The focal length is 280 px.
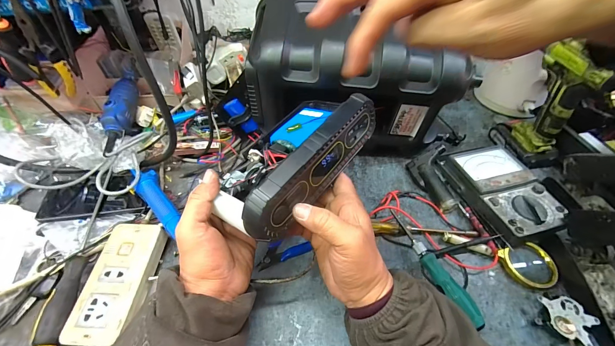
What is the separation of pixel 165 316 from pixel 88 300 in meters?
0.176

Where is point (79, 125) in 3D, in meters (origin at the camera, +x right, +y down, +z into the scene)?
(-0.404, -0.085, 0.488)

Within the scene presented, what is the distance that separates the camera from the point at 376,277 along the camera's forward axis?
0.263 metres

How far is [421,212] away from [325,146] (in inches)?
10.08

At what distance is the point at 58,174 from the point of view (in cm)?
48.3

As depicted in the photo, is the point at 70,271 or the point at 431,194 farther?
the point at 431,194

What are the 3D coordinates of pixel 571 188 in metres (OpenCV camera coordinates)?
(0.441, 0.026, 0.460)

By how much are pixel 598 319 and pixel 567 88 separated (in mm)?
334

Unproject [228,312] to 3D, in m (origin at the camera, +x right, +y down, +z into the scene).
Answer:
(-0.073, 0.129, 0.255)

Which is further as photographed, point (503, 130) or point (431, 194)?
point (503, 130)

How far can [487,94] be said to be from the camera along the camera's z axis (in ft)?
2.111

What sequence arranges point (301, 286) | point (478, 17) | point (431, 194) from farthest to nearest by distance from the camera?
1. point (431, 194)
2. point (301, 286)
3. point (478, 17)

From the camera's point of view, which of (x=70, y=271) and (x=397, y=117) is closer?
(x=70, y=271)

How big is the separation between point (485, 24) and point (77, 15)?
1.702ft

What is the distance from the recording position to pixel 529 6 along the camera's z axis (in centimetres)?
15.2

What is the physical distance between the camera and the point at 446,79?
1.272 feet

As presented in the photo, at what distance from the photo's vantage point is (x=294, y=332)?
0.348m

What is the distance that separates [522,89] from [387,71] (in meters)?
0.394

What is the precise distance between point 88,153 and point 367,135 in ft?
1.512

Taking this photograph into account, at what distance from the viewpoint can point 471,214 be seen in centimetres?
44.6

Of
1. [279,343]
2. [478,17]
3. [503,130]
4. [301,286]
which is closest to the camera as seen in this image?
[478,17]

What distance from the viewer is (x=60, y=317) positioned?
12.85 inches

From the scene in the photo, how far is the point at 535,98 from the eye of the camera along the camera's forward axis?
571 millimetres
